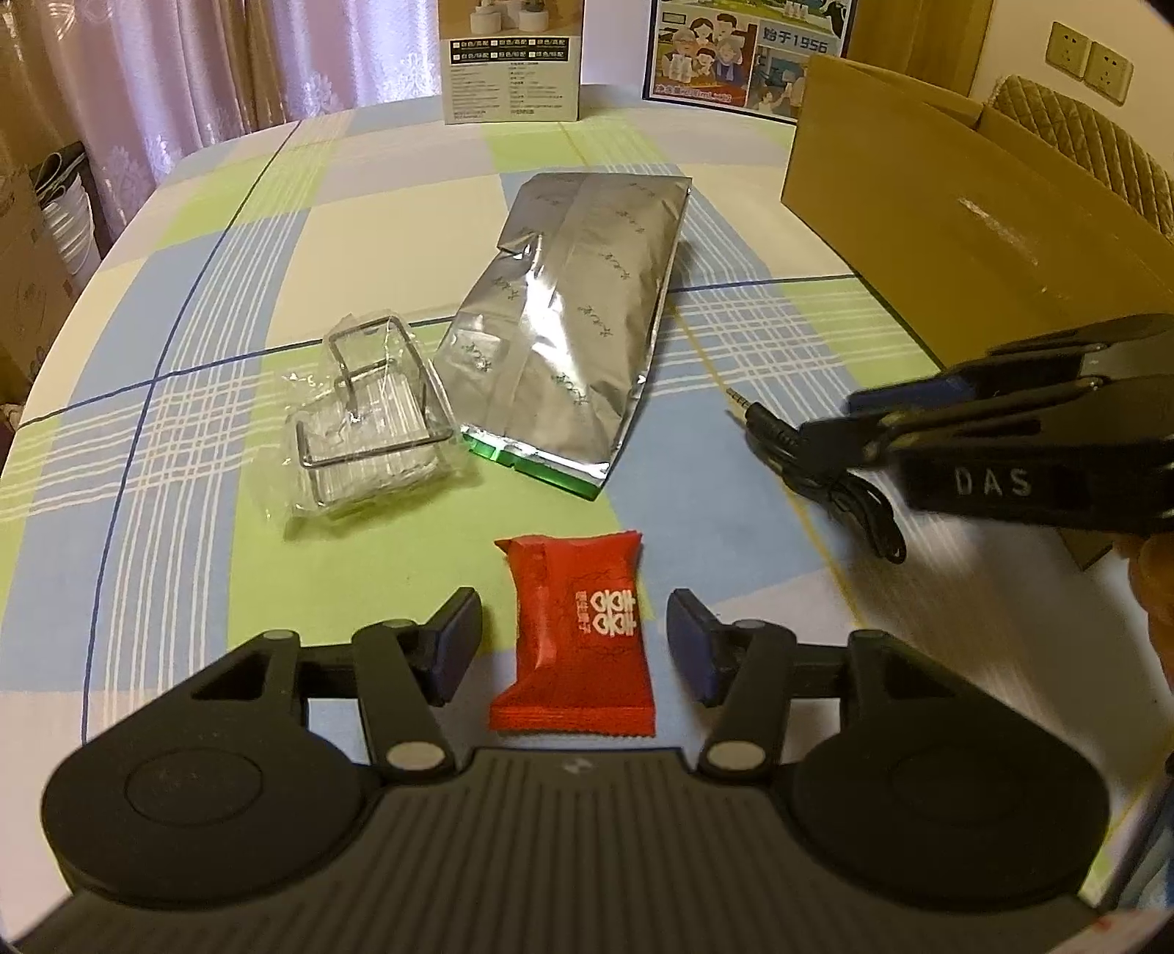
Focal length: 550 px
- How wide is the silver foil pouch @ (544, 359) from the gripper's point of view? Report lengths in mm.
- 77 millimetres
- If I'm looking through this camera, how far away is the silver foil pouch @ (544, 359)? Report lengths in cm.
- 20.4 centimetres
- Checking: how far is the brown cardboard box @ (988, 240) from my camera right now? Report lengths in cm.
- 19.7 centimetres
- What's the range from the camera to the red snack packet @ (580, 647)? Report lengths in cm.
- 14.2 centimetres
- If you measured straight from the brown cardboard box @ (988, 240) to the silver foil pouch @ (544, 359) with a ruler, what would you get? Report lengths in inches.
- 9.0 inches
